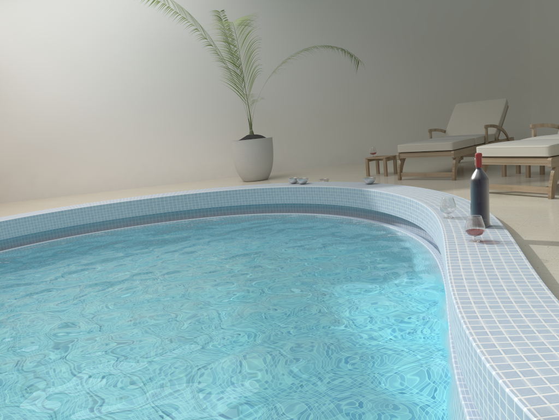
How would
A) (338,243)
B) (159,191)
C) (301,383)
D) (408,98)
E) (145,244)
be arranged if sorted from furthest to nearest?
(408,98), (159,191), (145,244), (338,243), (301,383)

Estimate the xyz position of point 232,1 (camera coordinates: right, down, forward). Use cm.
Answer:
(-79, -347, 807)

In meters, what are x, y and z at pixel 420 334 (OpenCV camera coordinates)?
(0.67, 0.59, 2.31)

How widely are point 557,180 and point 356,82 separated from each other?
17.0 ft

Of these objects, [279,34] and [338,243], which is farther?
[279,34]

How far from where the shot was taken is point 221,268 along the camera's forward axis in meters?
3.77

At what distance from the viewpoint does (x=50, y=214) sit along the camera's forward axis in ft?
18.4

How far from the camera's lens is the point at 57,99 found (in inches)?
312

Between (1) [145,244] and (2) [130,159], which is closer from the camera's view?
(1) [145,244]

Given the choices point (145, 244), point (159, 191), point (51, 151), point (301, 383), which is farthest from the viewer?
point (51, 151)

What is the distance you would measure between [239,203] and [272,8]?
3968 millimetres

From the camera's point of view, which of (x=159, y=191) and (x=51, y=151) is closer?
(x=159, y=191)

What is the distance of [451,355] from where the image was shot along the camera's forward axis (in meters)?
2.08

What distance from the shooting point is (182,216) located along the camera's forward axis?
244 inches

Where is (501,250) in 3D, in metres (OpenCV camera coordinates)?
(1.09, 0.20, 2.37)

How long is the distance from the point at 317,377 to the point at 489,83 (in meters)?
8.40

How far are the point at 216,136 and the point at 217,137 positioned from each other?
3 cm

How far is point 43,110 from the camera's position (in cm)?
792

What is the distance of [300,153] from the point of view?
8.62m

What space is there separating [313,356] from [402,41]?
25.0ft

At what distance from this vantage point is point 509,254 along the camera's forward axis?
7.52 feet

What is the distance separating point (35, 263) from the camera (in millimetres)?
4573

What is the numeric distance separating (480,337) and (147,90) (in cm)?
757
